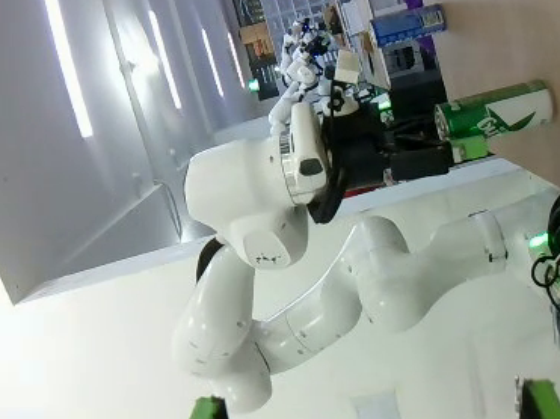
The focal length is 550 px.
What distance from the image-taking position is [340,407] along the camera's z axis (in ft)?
6.479

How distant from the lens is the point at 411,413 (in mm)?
1961

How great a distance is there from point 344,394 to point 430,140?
62.13 inches

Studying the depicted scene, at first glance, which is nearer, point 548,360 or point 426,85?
point 548,360

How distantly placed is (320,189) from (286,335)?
41.3 centimetres

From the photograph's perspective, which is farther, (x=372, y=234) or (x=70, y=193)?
(x=70, y=193)

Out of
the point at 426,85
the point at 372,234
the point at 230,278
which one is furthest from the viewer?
the point at 426,85

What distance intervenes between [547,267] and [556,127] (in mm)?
391

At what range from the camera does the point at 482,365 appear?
1.893 metres

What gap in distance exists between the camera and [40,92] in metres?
2.648

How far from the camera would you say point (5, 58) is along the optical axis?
236.7cm

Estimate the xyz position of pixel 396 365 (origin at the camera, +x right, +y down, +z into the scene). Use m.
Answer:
(0.422, 0.575, 1.911)

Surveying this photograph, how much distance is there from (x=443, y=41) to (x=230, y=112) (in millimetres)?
5277

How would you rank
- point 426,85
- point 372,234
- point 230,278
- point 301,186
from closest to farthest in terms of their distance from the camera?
point 301,186 < point 230,278 < point 372,234 < point 426,85

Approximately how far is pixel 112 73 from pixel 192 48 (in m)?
1.786

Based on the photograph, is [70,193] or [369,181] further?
[70,193]

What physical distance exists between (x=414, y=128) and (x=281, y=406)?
5.369ft

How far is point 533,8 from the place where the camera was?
527mm

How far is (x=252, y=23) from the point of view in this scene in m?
6.248

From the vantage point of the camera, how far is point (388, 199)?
1772 mm

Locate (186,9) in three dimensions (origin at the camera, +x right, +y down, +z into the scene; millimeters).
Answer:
(-967, -2002, 5175)

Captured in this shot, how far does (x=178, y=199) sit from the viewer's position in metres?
4.311

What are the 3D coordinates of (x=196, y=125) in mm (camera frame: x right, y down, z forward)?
(-797, -796, 5109)
